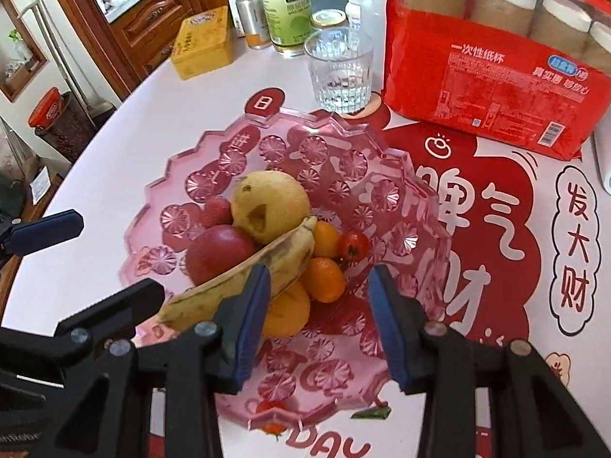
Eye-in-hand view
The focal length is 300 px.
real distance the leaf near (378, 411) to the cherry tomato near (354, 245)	15.3 cm
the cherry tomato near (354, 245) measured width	2.6 cm
